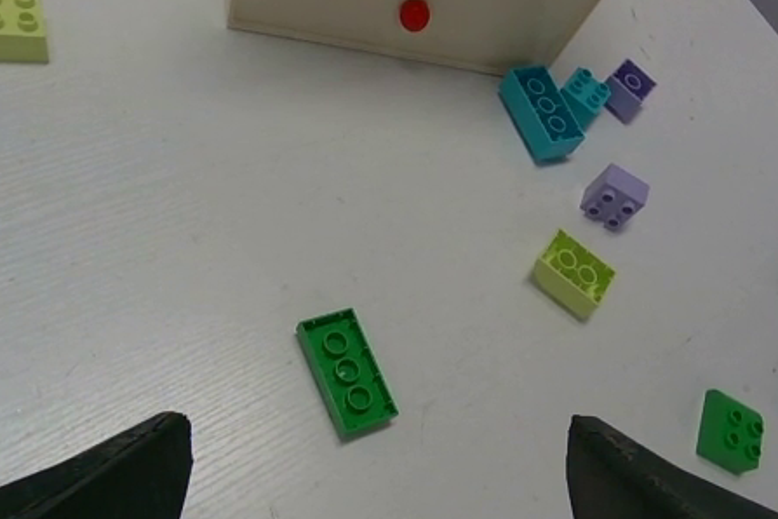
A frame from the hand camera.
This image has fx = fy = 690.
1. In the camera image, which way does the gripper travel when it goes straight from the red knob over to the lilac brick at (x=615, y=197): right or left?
right
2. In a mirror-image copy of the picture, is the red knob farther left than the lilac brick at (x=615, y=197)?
no
